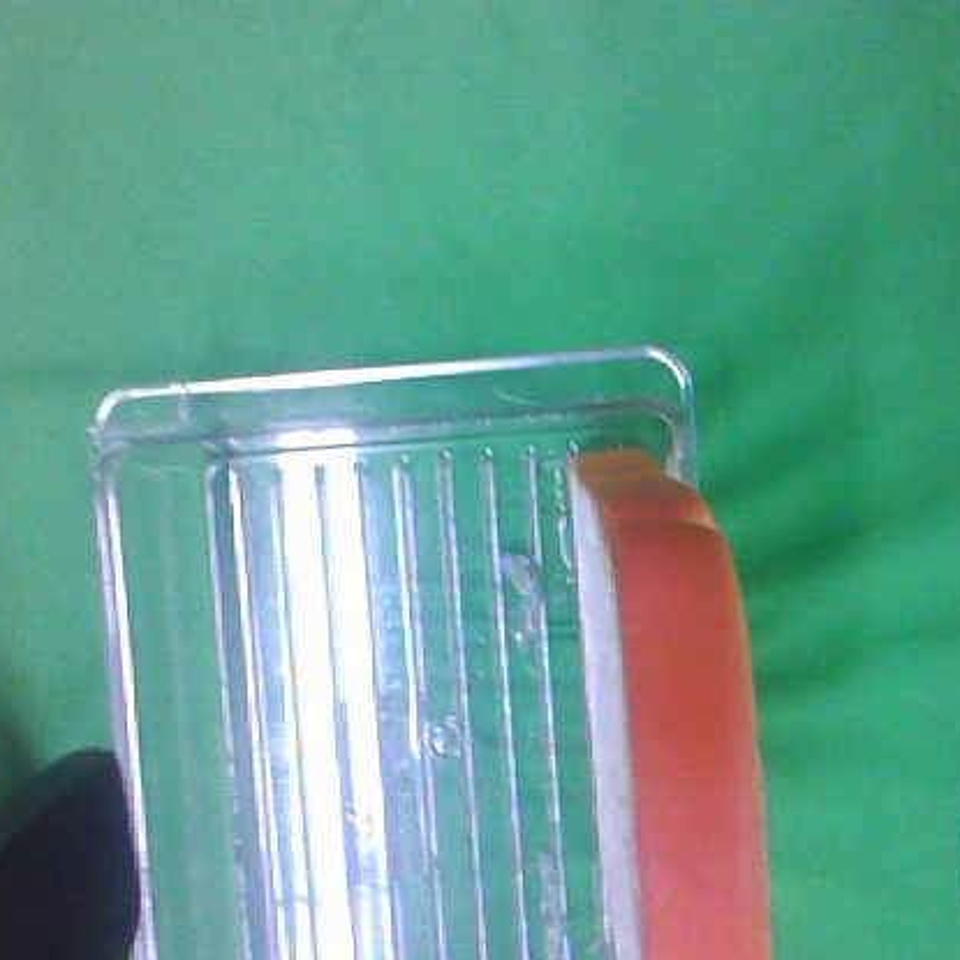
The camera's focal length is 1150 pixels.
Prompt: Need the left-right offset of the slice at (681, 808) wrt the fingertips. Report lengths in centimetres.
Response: Right by 2.2 cm.

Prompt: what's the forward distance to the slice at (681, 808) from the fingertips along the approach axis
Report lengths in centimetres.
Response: 3.5 cm.

